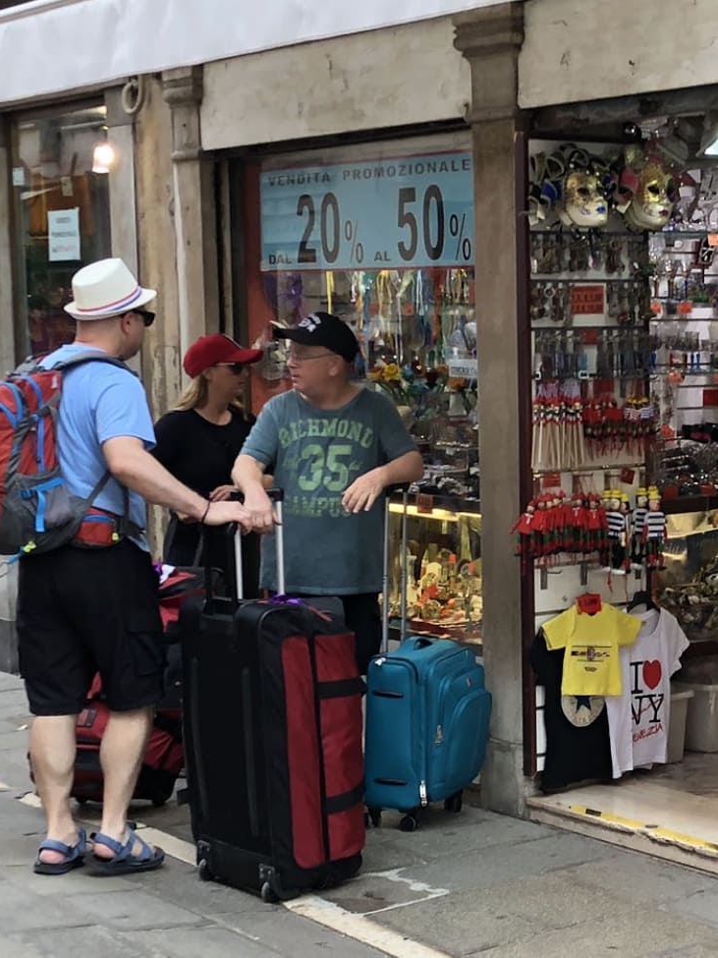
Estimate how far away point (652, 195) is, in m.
6.883
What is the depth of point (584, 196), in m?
6.676
